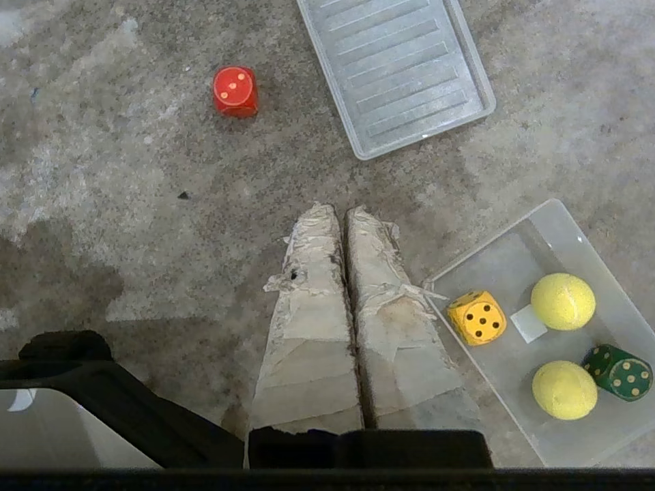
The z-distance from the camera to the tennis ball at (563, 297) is 49 centimetres.
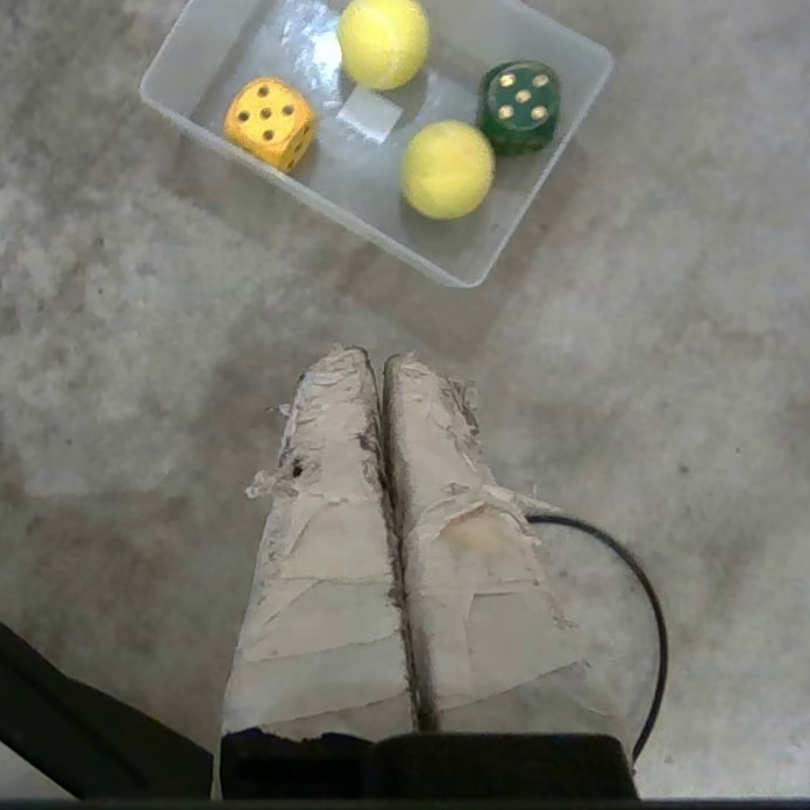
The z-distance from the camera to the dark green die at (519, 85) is 50 centimetres.
